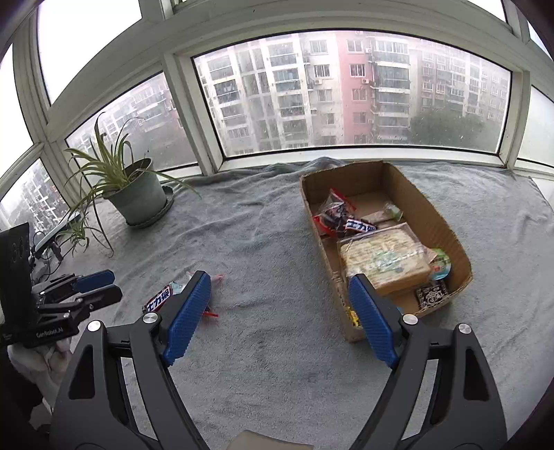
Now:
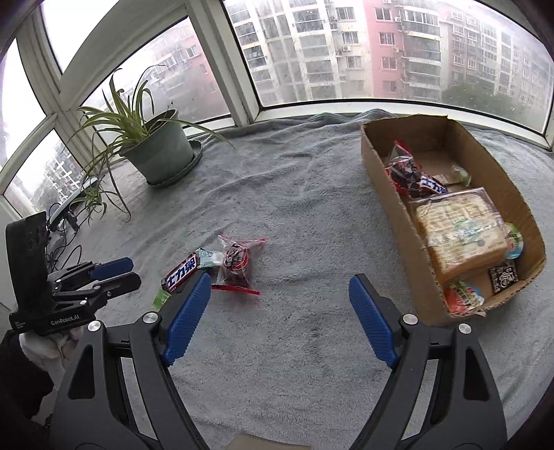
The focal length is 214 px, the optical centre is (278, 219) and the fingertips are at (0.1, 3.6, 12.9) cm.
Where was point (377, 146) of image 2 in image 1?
[313, 196]
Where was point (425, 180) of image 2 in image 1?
[351, 222]
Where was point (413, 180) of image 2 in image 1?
[340, 223]
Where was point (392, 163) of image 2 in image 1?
[324, 210]
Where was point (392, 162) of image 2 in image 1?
[324, 209]
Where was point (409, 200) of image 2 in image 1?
[337, 240]
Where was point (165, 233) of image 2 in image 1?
[143, 269]
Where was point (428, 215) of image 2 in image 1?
[348, 252]
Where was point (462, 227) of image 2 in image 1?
[380, 259]
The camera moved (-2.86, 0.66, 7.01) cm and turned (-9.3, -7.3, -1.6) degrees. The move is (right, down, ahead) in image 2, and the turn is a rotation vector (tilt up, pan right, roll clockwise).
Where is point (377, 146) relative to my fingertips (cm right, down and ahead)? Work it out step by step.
Same point in image 1: (313, 196)
Lens distortion: too large to triangulate
Depth ≈ 27.5 cm
Right of the camera ≈ 14.5 cm
Down from the camera ≈ -10.6 cm
From the fingertips = (right, down, depth) − fingertips = (14.5, -10.6, 27.5) − (0.1, 3.6, 12.9) = (14.4, -14.2, 14.6) cm
Would the fingertips close on that exact spot? no
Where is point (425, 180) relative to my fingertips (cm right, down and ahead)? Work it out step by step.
Same point in image 1: (351, 222)
Lens distortion: too large to triangulate
Depth ≈ 19.5 cm
Right of the camera ≈ 16.5 cm
Down from the camera ≈ -4.4 cm
From the fingertips = (right, down, depth) − fingertips = (16.5, -4.4, 19.5) − (0.1, 3.6, 12.9) = (16.4, -8.0, 6.6) cm
Would the fingertips close on that exact spot? no
